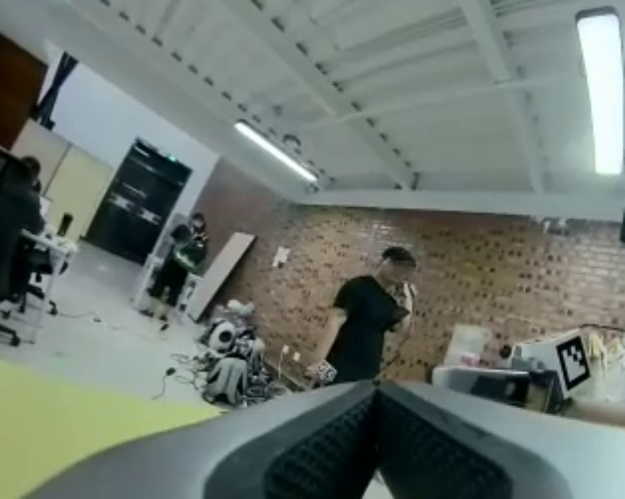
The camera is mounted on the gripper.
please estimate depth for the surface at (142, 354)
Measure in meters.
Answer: 2.79 meters
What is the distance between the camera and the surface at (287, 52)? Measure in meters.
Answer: 2.20 meters
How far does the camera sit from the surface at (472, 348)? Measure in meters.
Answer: 2.04 meters
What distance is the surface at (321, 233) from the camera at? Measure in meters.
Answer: 4.33 meters
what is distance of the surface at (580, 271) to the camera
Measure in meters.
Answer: 1.80 meters
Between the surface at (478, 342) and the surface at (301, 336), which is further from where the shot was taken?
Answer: the surface at (301, 336)
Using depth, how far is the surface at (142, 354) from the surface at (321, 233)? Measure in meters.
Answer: 2.68 meters
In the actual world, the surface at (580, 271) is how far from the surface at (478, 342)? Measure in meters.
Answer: 1.02 meters
